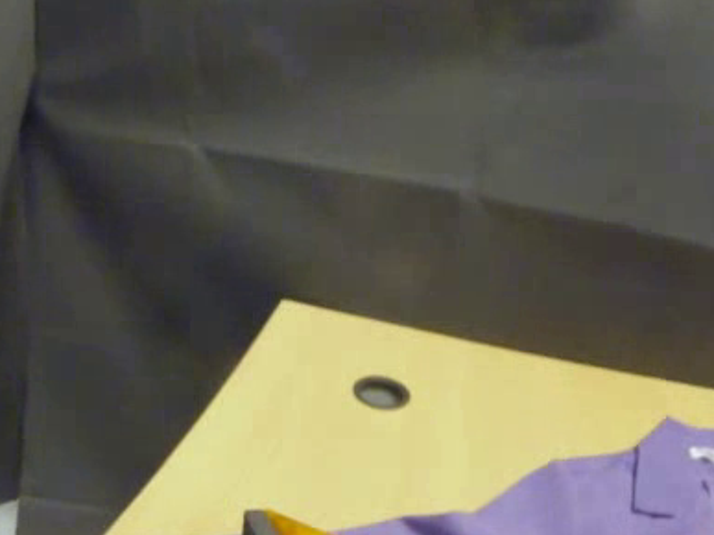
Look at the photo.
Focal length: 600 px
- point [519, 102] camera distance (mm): 657
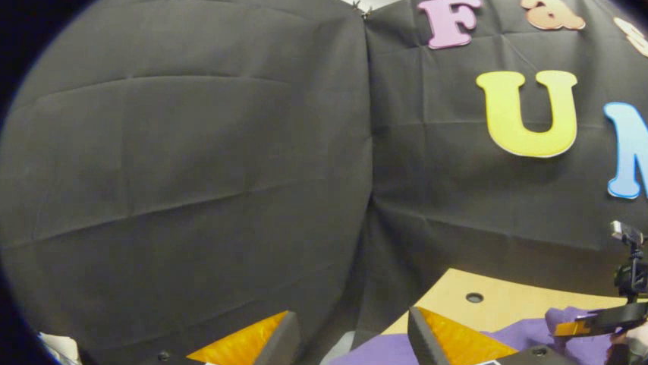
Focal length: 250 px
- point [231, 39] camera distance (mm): 624
